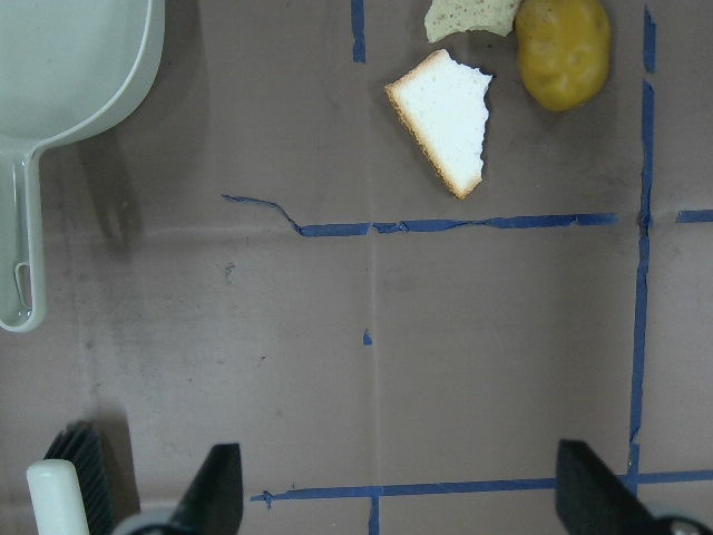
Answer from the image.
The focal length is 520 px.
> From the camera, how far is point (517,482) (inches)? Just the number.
18.7
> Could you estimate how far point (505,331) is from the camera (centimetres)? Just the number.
45.4
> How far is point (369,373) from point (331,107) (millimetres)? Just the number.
230
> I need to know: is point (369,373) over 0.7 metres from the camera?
no
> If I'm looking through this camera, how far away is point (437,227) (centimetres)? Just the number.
44.1
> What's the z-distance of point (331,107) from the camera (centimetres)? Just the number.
42.5
